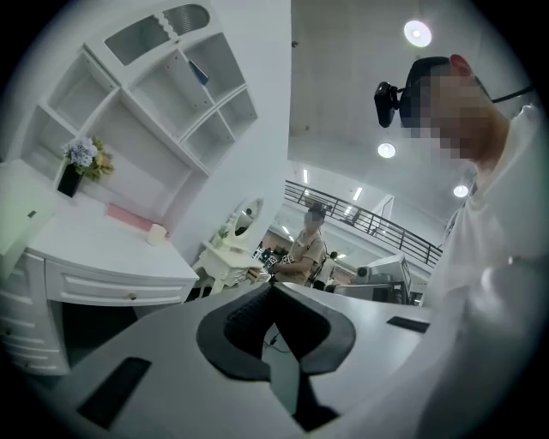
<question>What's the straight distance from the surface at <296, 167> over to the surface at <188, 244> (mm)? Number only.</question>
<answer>5211</answer>
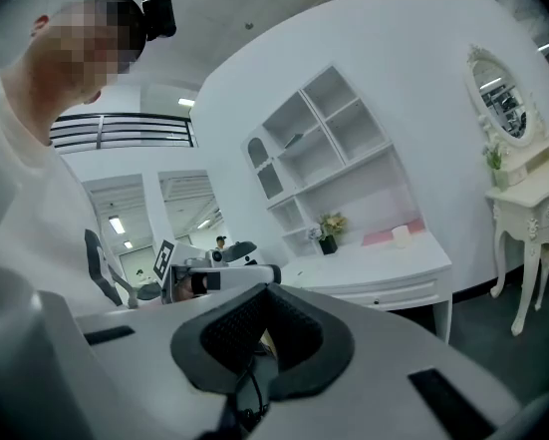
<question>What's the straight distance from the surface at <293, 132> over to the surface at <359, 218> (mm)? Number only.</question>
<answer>858</answer>
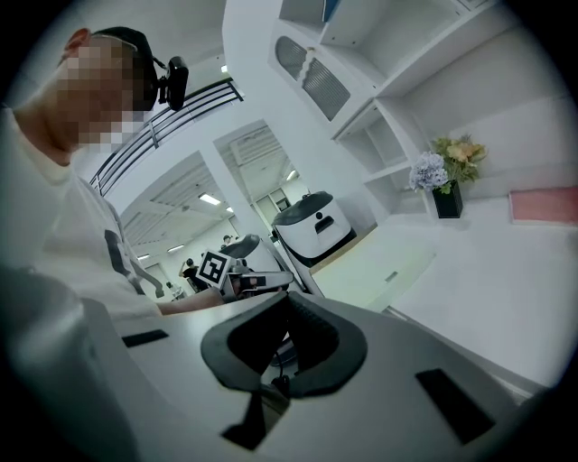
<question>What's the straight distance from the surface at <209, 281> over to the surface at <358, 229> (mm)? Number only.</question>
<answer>1267</answer>
